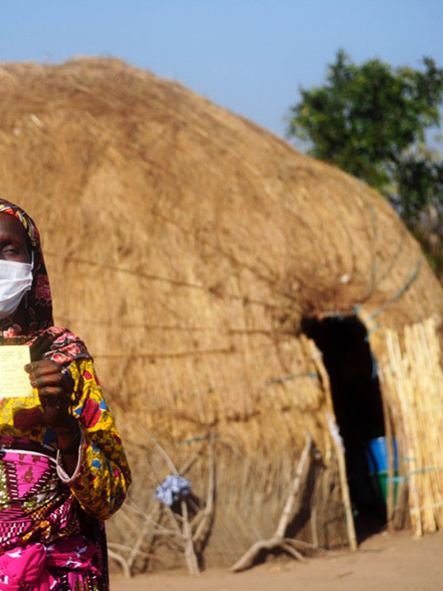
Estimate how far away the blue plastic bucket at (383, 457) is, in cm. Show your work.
Edges: (382, 436), (382, 472)
Real size ≈ 26.9 cm
Apparent size = 472 − 436 = 36 px
Focal length ≈ 890 px
Distance from the camera = focal length × real size / apparent size = 890 × 26.9 / 36 = 665.0 cm
